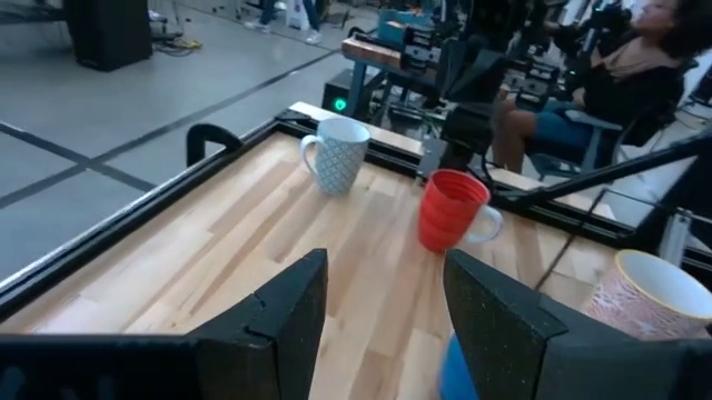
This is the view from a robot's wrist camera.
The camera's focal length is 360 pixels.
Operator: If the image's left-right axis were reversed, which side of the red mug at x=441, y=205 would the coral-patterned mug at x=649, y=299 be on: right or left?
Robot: left
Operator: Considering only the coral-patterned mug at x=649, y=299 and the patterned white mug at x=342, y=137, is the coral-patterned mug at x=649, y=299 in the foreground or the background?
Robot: the foreground
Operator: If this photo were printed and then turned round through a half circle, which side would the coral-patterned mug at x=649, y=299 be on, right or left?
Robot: left
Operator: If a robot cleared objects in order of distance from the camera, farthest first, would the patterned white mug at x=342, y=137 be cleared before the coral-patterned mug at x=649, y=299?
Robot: yes
